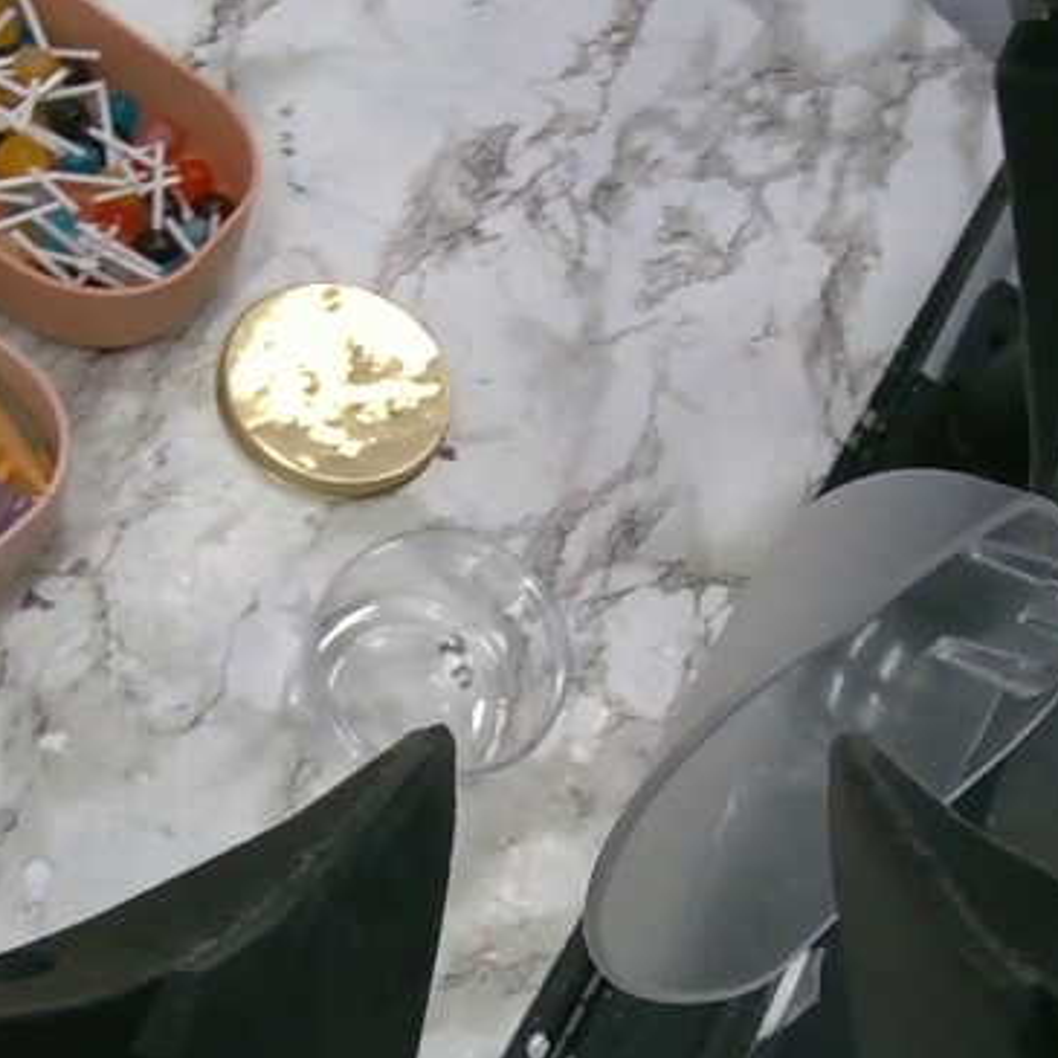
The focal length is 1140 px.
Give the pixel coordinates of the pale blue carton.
Not in view.
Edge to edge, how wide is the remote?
Not visible.
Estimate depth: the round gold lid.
About 418 millimetres.
